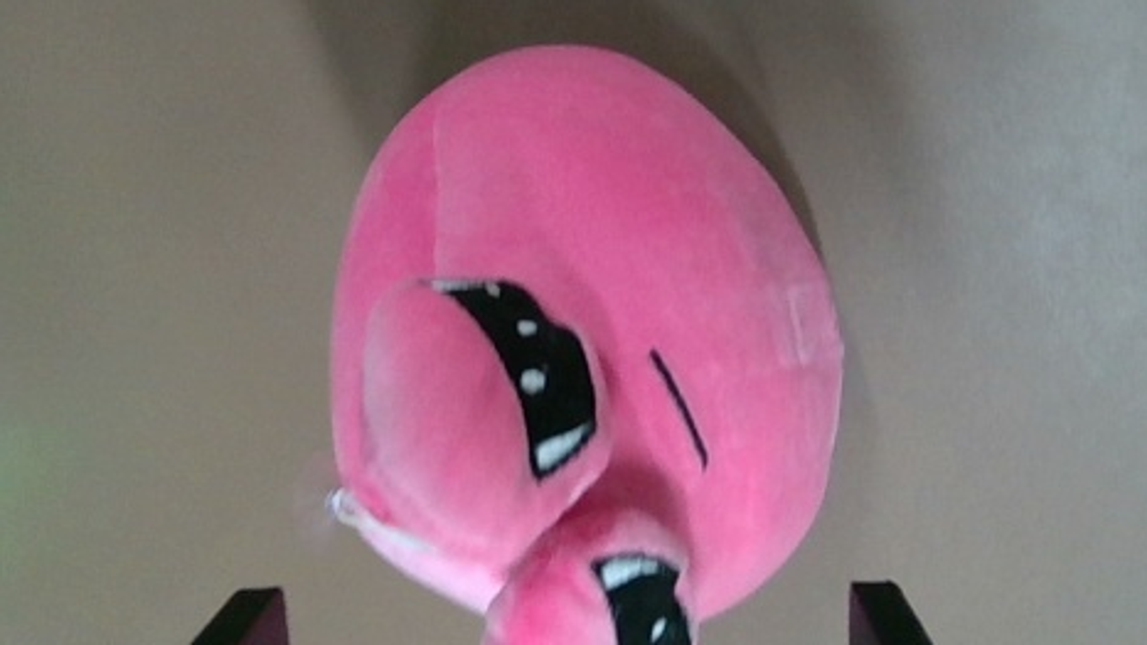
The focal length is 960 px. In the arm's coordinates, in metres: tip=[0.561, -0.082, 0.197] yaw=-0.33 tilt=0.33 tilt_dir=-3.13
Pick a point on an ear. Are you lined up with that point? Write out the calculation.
Ear: pixel (587, 643)
Spot straight below the gripper: (684, 425)
Error right in the image ≈ -0.007 m
Error up in the image ≈ -0.028 m
Image right, in the arm's axes = (cos(yaw), sin(yaw)) = (cos(-0.33), sin(-0.33)) = (0.946, -0.324)
Image up, in the arm's axes = (-sin(yaw), cos(yaw)) = (0.324, 0.946)
Move = error right · image right + error up · image up = -0.007 · (0.946, -0.324) + (-0.028) · (0.324, 0.946) = (-0.016, -0.024) m
Target = tip + move = (0.561, -0.082) + (-0.016, -0.024) = (0.545, -0.106) m
Length of the move = √((-0.016)² + (-0.024)²) = 0.029 m
Lined up (within 0.02 m)? 0.029 ≥ 0.02, so no
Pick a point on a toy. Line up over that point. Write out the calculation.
Toy: pixel (587, 338)
Spot straight below the gripper: (684, 425)
Error right in the image ≈ -0.020 m
Error up in the image ≈ 0.026 m
Image right, in the arm's axes = (cos(yaw), sin(yaw)) = (cos(-0.33), sin(-0.33)) = (0.946, -0.324)
Image up, in the arm's axes = (-sin(yaw), cos(yaw)) = (0.324, 0.946)
Move = error right · image right + error up · image up = -0.020 · (0.946, -0.324) + 0.026 · (0.324, 0.946) = (-0.010, 0.031) m
Target = tip + move = (0.561, -0.082) + (-0.010, 0.031) = (0.551, -0.051) m
Length of the move = √((-0.010)² + 0.031²) = 0.033 m
Lined up to begin with (within 0.02 m)? 0.033 ≥ 0.02, so no
